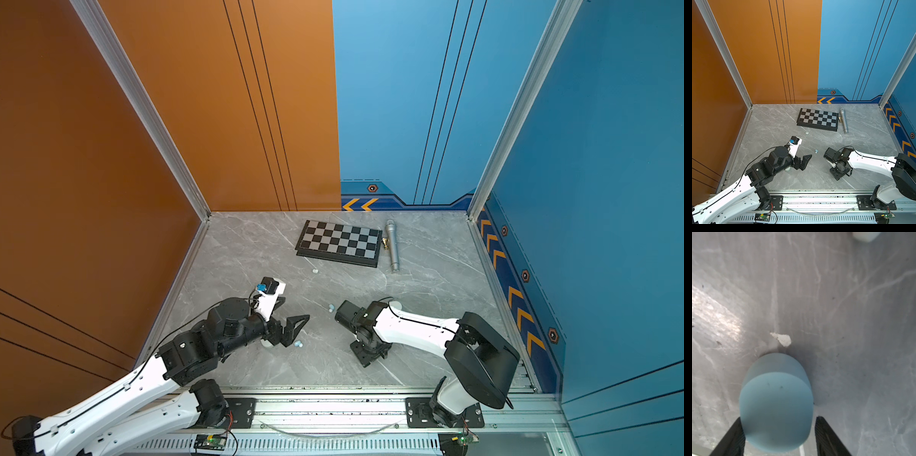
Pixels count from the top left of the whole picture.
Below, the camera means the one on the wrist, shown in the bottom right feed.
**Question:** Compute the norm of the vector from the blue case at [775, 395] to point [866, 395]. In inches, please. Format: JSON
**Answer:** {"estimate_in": 3.0}

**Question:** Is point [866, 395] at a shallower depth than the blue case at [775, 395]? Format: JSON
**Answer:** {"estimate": false}

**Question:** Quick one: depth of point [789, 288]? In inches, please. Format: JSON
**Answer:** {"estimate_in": 2.9}

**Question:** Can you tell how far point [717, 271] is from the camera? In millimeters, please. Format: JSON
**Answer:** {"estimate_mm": 64}

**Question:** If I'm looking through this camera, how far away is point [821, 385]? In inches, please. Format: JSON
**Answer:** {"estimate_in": 4.1}

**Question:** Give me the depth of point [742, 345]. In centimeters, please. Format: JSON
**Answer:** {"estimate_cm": 8.3}

